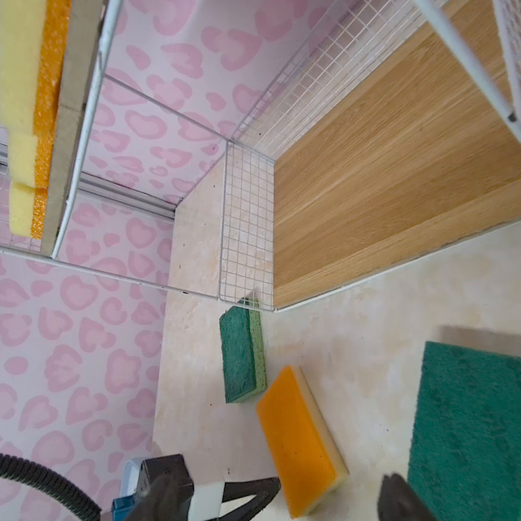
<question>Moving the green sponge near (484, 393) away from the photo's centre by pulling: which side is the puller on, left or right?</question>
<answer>Right.</answer>
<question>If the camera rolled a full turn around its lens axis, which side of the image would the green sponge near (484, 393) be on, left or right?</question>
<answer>Right.</answer>
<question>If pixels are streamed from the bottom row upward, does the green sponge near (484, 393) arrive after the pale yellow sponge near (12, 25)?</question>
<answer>No.</answer>
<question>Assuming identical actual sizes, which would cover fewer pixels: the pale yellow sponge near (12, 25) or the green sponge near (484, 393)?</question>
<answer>The green sponge.</answer>
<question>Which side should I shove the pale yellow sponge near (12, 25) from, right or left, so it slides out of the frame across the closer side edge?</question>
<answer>Right.</answer>
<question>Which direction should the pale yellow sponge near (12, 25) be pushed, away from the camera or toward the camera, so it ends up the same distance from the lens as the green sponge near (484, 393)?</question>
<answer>Away from the camera.</answer>
